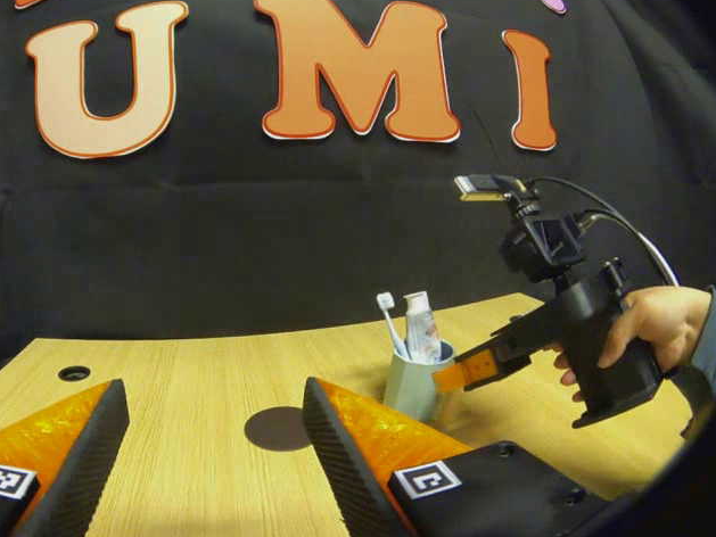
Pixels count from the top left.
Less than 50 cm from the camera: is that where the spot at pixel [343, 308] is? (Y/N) N
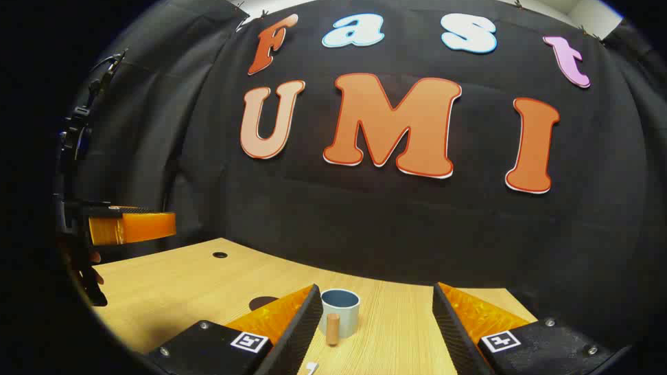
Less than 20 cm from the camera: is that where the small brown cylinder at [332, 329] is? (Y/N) N
